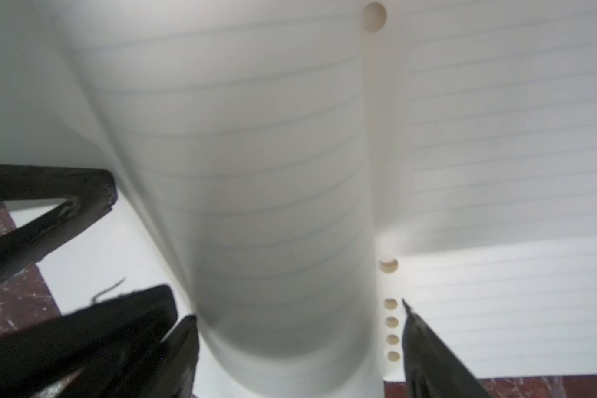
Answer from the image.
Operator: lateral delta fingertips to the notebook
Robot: 34 millimeters to the right
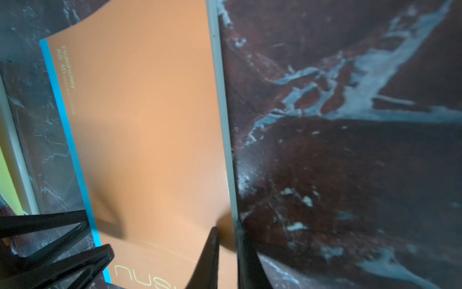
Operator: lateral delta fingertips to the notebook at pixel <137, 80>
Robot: 56 millimeters to the left
